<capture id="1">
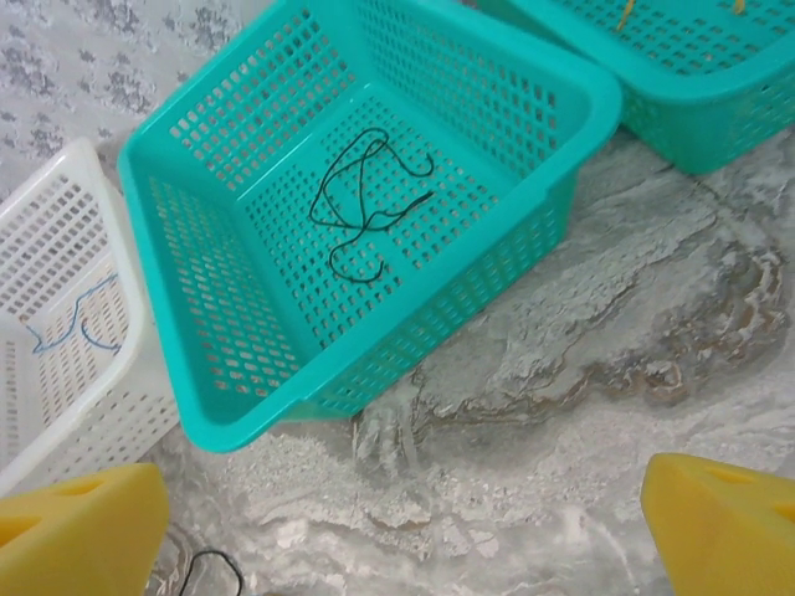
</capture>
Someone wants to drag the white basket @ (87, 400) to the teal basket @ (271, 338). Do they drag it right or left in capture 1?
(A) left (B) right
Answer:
(B) right
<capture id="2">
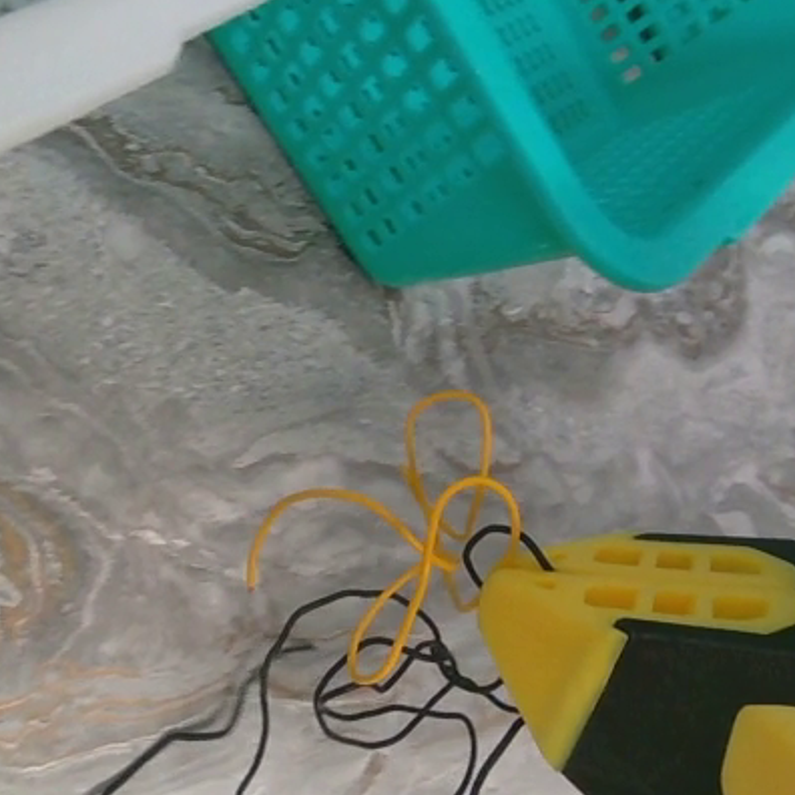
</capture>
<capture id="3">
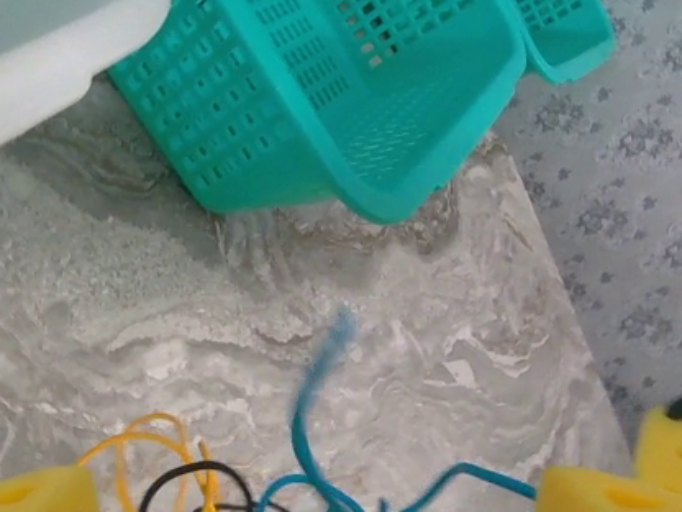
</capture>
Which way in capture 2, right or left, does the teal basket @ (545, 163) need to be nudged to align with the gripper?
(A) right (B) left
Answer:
(B) left
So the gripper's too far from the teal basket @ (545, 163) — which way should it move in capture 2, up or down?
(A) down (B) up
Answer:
(B) up
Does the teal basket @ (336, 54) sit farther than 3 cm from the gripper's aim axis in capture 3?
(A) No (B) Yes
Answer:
(A) No
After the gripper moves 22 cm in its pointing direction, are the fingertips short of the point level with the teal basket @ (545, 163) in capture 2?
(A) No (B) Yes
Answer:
(A) No
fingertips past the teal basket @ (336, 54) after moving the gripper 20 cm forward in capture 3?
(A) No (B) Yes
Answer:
(A) No
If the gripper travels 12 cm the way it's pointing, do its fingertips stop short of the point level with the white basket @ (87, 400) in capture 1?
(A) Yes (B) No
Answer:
(A) Yes
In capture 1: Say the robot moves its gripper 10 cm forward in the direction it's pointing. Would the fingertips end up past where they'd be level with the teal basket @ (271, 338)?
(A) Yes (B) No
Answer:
(B) No
